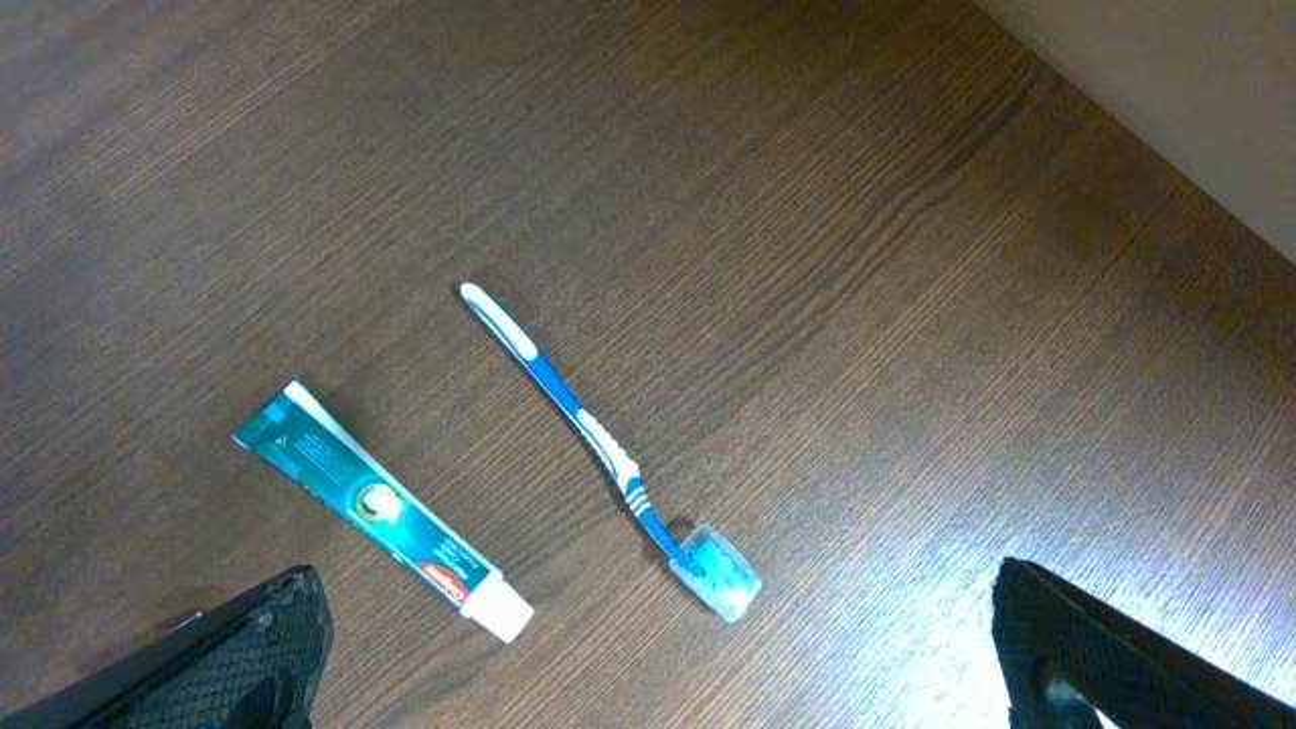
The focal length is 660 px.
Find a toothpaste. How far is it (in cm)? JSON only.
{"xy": [294, 434], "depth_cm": 27.8}
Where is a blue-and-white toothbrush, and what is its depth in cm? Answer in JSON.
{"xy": [713, 568], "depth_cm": 27.3}
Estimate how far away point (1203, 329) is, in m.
0.327
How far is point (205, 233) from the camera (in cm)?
31.1
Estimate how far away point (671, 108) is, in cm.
34.2
